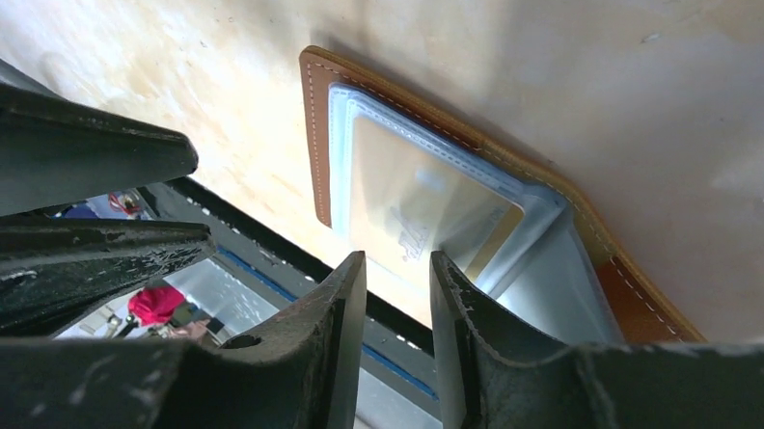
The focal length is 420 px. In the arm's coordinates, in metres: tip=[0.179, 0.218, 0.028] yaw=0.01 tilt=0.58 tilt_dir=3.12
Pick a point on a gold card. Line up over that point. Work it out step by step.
Gold card: pixel (424, 209)
Spot straight below the gripper: (412, 240)
Offset right in the image ~ 0.005 m
Offset up in the image ~ 0.022 m
Image right, in the arm's axes = (cos(yaw), sin(yaw)) = (cos(0.01), sin(0.01)) = (1.000, 0.010)
Image up, in the arm's axes = (-sin(yaw), cos(yaw)) = (-0.010, 1.000)
Move = offset right * image right + offset up * image up = 0.005 * (1.000, 0.010) + 0.022 * (-0.010, 1.000) = (0.005, 0.022) m
Target = tip + move = (0.179, 0.218) + (0.005, 0.022) = (0.184, 0.240) m
Length of the move = sqrt(0.005**2 + 0.022**2) = 0.023 m
Lined up already (within 0.02 m)? 0.023 >= 0.02, so no
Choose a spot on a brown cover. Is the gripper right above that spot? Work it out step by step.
Brown cover: pixel (651, 320)
Spot straight below the gripper: (412, 240)
Offset right in the image ~ 0.076 m
Offset up in the image ~ 0.022 m, ignoring height (the point only appears below the landing spot because of the viewpoint)
Image right, in the arm's axes = (cos(yaw), sin(yaw)) = (cos(0.01), sin(0.01)) = (1.000, 0.010)
Image up, in the arm's axes = (-sin(yaw), cos(yaw)) = (-0.010, 1.000)
Move = offset right * image right + offset up * image up = 0.076 * (1.000, 0.010) + 0.022 * (-0.010, 1.000) = (0.076, 0.023) m
Target = tip + move = (0.179, 0.218) + (0.076, 0.023) = (0.255, 0.241) m
Length of the move = sqrt(0.076**2 + 0.023**2) = 0.079 m
Lined up (within 0.02 m)? 0.079 >= 0.02, so no
